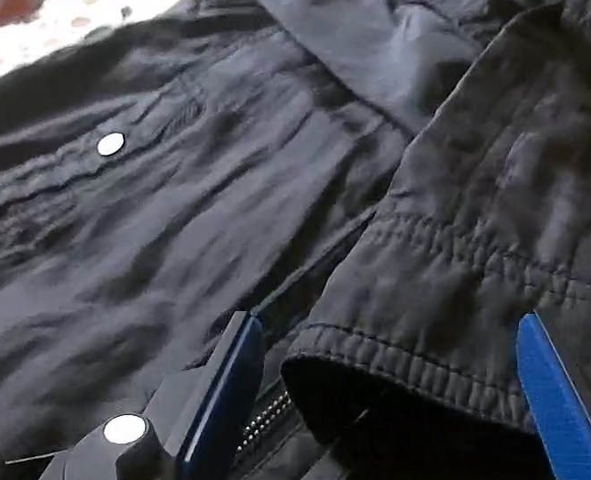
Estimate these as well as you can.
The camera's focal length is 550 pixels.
Input: Could you check which is nearer to the camera, pixel (164, 41) or pixel (566, 113)?
Output: pixel (566, 113)
Input: Which of pixel (267, 12) and pixel (135, 474) is the camera farther from?
Output: pixel (267, 12)
Input: Depth to pixel (163, 126), please. Give it in mm.
Output: approximately 267 millimetres
